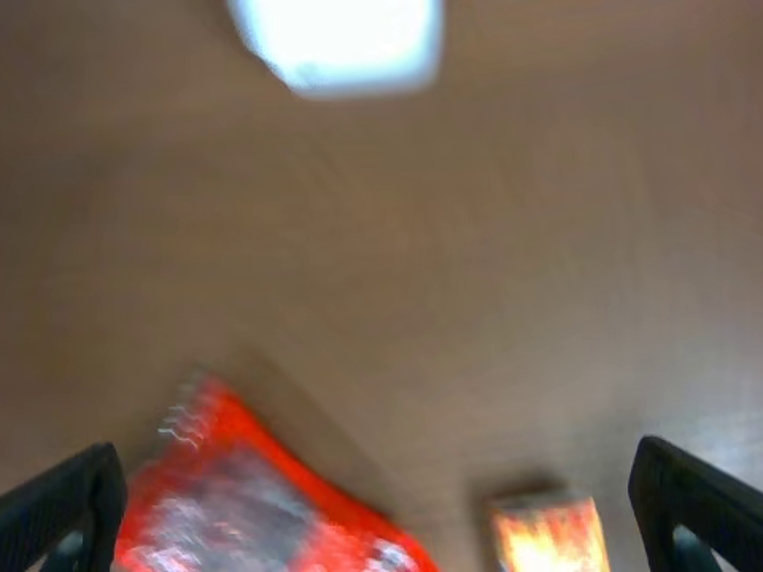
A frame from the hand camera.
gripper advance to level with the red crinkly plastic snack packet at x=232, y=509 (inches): 4.8
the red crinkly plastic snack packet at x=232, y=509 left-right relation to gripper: left
